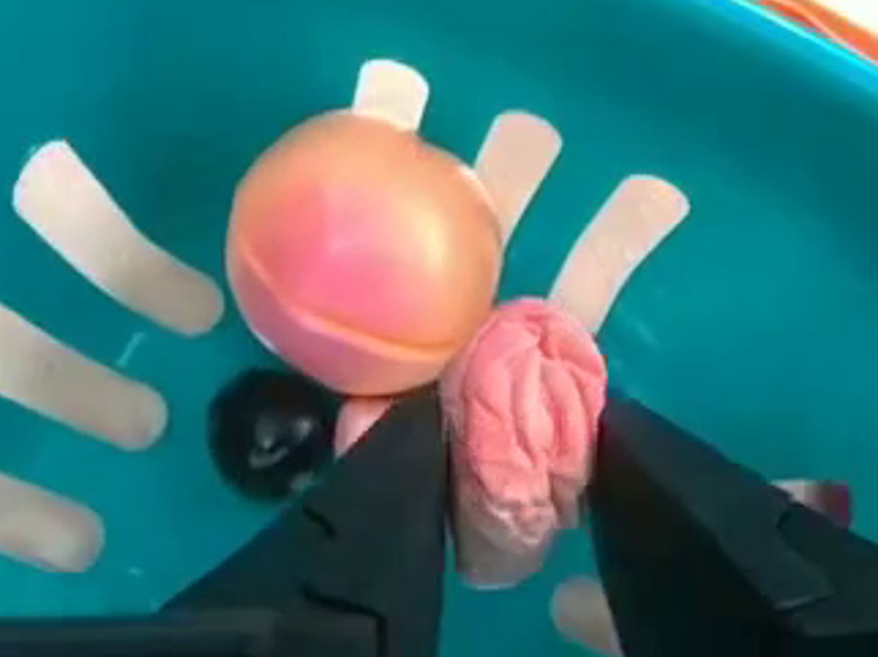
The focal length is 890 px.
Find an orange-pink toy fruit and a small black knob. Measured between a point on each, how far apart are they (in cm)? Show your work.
Orange-pink toy fruit: pixel (361, 238), depth ≈ 15.4 cm
Small black knob: pixel (276, 410), depth ≈ 17.0 cm
Difference across the image ≈ 3.7 cm
Depth difference = 17.0 − 15.4 = 1.6 cm
Total distance = √(difference across the image² + depth difference²) = √(3.7² + 1.6²) = 4.0 cm
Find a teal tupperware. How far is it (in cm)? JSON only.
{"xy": [137, 1], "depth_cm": 14.6}
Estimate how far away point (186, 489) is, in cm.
18.0
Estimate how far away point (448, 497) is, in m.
0.09
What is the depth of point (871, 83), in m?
0.12
